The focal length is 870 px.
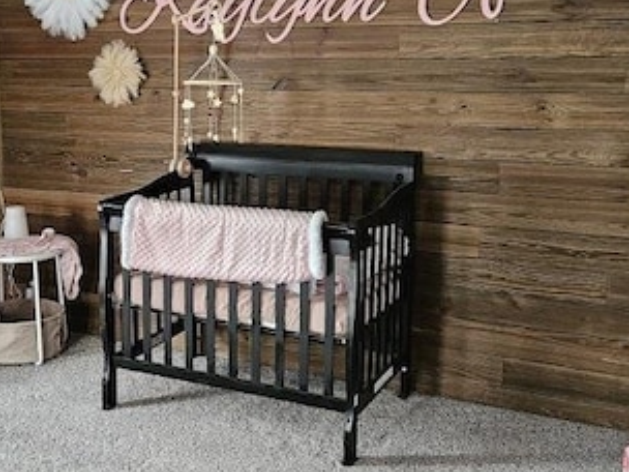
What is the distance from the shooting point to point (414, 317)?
128 inches

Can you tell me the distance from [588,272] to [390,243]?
662mm

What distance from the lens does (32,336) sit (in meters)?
3.39

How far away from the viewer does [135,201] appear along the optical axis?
2.84 meters

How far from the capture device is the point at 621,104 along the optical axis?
2852 mm

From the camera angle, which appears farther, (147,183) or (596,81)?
(147,183)

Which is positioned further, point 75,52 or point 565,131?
point 75,52

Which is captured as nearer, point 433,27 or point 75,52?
point 433,27

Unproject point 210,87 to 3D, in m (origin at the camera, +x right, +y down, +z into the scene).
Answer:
(-0.41, -0.58, 3.39)

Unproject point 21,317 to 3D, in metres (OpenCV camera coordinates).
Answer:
(-1.24, 0.35, 3.61)

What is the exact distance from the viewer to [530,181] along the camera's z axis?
300 cm

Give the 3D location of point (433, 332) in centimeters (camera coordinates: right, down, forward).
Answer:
(42, 34, 324)

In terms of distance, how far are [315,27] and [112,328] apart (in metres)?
1.30

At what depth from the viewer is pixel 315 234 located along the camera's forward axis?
265 cm

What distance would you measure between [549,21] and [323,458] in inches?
61.5

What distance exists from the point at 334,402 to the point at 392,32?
4.23ft

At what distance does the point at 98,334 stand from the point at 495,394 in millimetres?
1697

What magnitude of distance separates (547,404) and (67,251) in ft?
6.22

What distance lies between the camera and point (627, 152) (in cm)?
287

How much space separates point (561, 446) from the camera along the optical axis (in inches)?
114

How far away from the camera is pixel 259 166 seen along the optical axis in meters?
3.28
